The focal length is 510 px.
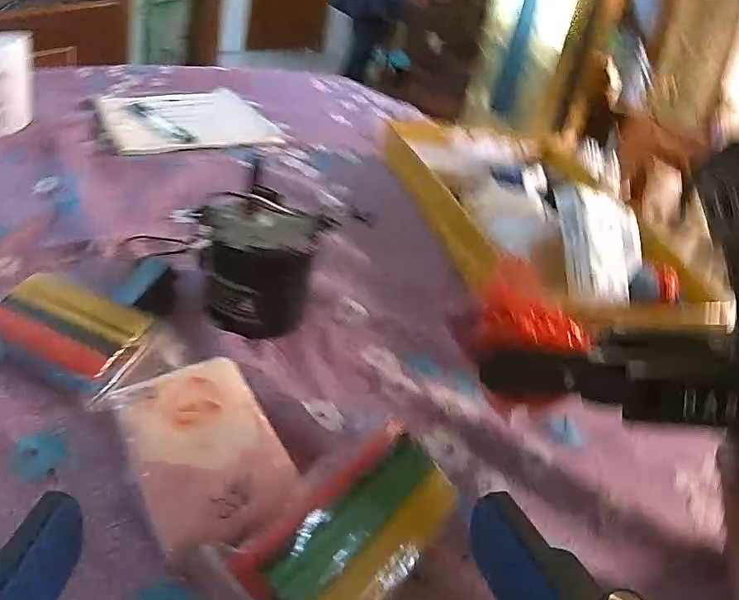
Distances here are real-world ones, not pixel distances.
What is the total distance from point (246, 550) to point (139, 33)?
145.5 centimetres

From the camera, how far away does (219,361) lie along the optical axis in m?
0.20

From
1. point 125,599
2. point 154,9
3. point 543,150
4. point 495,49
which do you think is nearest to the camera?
point 125,599

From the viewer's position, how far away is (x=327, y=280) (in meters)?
0.32

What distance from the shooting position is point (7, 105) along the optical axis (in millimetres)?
404

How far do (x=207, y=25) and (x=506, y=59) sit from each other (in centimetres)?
147.6

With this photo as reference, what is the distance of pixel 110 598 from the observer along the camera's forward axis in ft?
0.45

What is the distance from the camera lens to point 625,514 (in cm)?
22.4

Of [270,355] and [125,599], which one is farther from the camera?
[270,355]

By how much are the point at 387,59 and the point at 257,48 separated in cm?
191.5

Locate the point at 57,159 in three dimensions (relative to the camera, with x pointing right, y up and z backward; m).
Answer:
(-0.275, 0.136, -0.385)

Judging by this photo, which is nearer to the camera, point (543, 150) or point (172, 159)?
point (172, 159)

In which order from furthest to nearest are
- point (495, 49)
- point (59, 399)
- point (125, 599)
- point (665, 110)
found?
point (665, 110), point (495, 49), point (59, 399), point (125, 599)

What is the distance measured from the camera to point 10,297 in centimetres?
21.4

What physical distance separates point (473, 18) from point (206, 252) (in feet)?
12.54

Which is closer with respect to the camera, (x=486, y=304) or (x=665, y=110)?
(x=486, y=304)

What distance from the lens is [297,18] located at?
4.64 meters

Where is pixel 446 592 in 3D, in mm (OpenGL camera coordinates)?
(34, -111, -172)

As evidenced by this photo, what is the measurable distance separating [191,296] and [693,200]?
4.71m

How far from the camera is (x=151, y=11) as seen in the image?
1.16 metres

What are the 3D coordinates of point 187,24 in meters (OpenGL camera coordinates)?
(-0.479, 0.812, -1.242)

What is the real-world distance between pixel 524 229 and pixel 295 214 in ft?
0.55

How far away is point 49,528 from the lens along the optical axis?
78 millimetres
